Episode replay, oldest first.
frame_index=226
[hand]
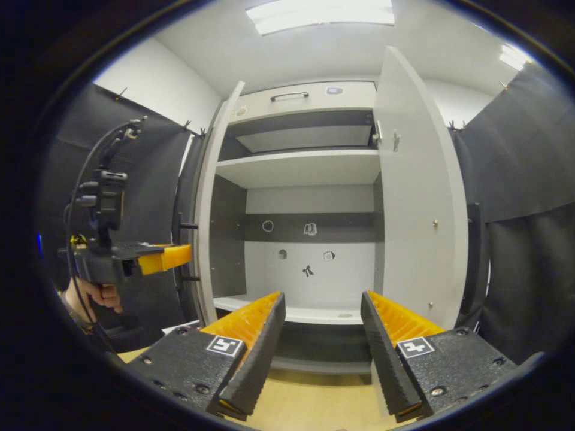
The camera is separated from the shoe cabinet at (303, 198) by 28.8 inches.
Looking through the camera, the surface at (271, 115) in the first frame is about 18.8 inches away.
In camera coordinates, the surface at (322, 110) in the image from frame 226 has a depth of 17.2 inches.
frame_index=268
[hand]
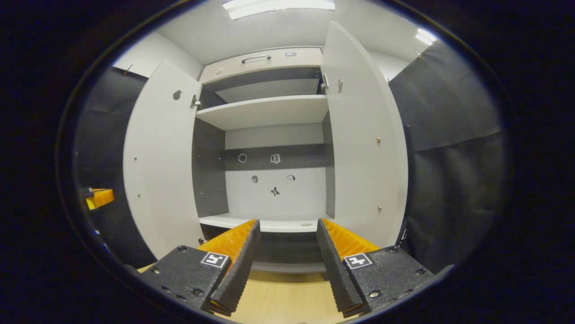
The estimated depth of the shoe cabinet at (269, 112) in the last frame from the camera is 19.8 inches.
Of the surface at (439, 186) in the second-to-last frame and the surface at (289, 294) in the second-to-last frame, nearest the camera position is the surface at (439, 186) in the second-to-last frame.
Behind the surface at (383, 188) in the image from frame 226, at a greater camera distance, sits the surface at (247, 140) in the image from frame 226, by 10.6 inches.
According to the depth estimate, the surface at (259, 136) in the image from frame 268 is 27.8 inches from the camera.
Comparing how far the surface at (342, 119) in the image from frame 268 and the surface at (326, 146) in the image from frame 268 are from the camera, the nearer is the surface at (342, 119) in the image from frame 268.
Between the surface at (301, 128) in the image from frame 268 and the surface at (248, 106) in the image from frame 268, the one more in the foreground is the surface at (248, 106) in the image from frame 268.
